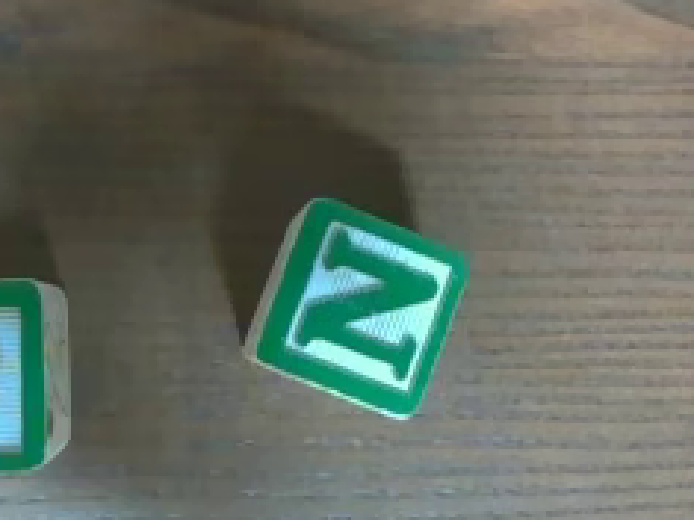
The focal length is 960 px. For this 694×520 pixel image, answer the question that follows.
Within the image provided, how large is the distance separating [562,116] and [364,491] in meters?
0.085

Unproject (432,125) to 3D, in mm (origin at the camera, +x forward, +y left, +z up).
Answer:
(193, -17, 27)

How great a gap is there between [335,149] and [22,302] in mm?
70

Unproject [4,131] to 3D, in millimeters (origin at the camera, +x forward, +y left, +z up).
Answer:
(180, 65, 24)

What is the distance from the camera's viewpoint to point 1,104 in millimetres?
181

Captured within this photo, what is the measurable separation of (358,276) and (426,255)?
0.012m

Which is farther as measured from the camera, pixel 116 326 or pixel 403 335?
pixel 116 326

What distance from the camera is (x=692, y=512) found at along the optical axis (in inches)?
7.71

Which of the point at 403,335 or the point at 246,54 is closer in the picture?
the point at 403,335

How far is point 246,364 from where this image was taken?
0.184m

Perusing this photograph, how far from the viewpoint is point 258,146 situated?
0.188m

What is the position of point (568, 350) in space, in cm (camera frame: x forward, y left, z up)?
(19.4, -4.4, -1.8)

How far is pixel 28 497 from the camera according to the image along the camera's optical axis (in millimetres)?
176

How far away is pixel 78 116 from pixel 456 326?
0.084 m

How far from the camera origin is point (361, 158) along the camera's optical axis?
19.1cm

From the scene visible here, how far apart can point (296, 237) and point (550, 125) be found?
6.8cm

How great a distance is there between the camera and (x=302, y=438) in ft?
0.606

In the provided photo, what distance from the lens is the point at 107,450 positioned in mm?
179

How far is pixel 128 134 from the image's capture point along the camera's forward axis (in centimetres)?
18.4

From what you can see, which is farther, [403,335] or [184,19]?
[184,19]

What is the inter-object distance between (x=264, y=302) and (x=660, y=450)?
0.090 meters
